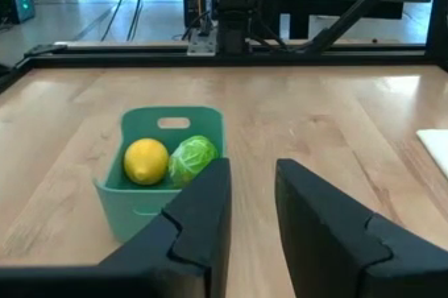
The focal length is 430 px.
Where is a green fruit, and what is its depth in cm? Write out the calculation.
Pixel: (193, 157)
Opposite edges: (167, 178), (210, 140)
Span in the image = sqrt((210 - 167)^2 + (178 - 140)^2) = 57 px
True span ≈ 5.1 cm
Distance from the camera = focal length * true span / span in the image = 430 * 5.1 / 57 = 38.5 cm
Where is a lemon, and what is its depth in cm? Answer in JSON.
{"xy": [144, 161], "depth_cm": 38.6}
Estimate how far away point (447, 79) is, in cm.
67.8
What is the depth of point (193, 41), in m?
0.81
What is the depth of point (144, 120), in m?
0.43
